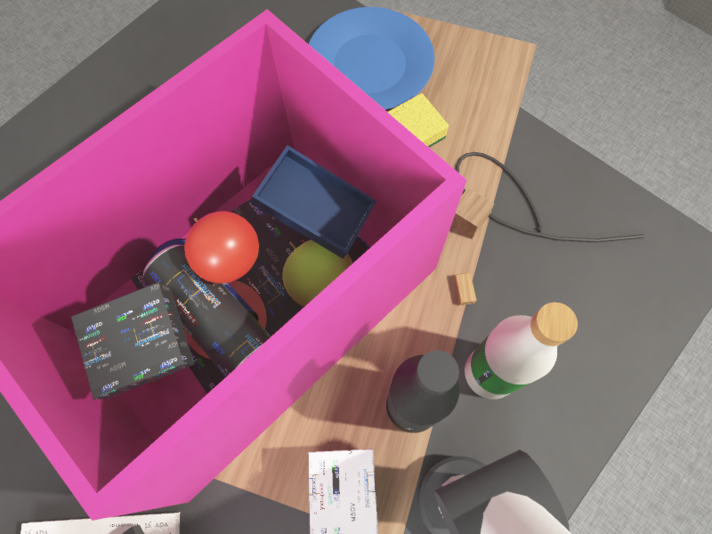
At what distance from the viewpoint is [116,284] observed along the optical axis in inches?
25.81

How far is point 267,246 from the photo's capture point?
654 mm

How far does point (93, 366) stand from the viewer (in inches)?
17.94

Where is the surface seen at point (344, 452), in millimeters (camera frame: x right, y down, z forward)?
(-11, 179, 531)

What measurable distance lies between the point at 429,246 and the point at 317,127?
19.0cm

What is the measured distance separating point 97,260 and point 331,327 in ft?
0.943

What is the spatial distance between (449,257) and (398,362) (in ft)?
0.474

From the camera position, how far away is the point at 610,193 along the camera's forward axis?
702 mm

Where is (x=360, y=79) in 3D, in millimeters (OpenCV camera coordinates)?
(7, -260, 764)

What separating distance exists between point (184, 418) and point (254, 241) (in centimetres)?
16.1

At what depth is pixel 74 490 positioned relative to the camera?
0.385 metres

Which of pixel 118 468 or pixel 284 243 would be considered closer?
pixel 118 468

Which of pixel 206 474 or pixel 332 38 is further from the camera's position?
pixel 332 38

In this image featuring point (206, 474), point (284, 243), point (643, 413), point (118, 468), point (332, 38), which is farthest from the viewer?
point (643, 413)

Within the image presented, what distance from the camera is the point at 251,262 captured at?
0.488m

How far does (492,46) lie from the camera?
785mm

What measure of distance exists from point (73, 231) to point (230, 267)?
0.186 meters

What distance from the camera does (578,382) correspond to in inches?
24.47

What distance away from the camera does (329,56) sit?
775 mm

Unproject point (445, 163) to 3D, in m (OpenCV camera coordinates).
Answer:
(0.076, -0.089, 0.470)

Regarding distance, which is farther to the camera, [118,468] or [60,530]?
[60,530]

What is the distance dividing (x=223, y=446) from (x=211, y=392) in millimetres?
132

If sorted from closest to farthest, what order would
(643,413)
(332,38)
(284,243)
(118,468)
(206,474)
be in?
(118,468)
(206,474)
(284,243)
(332,38)
(643,413)
